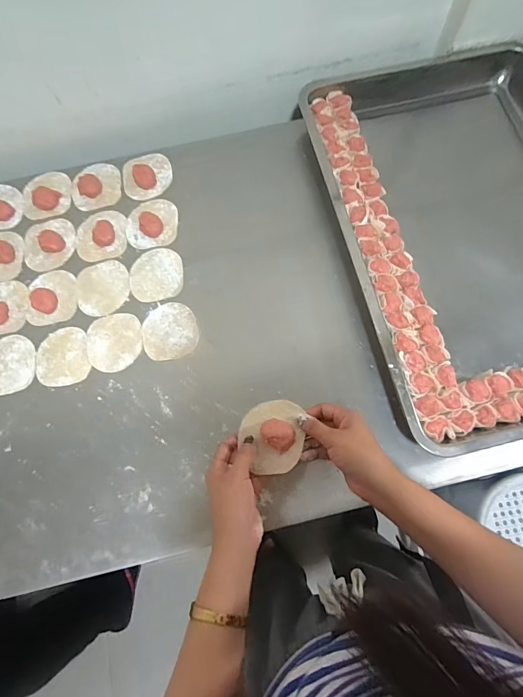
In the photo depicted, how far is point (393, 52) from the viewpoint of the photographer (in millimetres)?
647

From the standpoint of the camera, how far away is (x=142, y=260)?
591 millimetres

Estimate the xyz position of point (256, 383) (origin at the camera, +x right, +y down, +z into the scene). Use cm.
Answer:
(-0.7, 4.8, 53.1)

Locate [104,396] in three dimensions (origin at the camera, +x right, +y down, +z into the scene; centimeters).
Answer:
(-21.2, 6.5, 52.8)

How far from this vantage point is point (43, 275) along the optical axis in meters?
0.589

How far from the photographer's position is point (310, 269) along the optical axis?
1.904ft

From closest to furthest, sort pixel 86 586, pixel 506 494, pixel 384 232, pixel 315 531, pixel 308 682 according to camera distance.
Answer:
pixel 308 682 < pixel 384 232 < pixel 506 494 < pixel 86 586 < pixel 315 531

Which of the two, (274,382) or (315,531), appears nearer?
(274,382)

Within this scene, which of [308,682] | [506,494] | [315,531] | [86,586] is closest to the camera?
[308,682]

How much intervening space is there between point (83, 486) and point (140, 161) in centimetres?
50.1

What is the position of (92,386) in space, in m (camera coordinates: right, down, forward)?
(-0.231, 0.052, 0.534)

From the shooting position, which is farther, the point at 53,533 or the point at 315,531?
the point at 315,531

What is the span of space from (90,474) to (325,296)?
39.7 centimetres

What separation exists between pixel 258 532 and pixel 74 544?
23.9 cm

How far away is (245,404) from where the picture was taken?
52.1 cm

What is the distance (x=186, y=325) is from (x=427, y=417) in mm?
340

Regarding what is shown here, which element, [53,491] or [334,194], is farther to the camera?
[334,194]

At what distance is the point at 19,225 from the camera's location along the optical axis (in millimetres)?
619

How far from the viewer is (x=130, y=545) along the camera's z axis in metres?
0.473

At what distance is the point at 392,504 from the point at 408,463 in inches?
5.61

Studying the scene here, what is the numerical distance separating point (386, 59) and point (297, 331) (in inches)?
19.58

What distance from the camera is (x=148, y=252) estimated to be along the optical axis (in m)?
0.595

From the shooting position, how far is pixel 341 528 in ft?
3.368
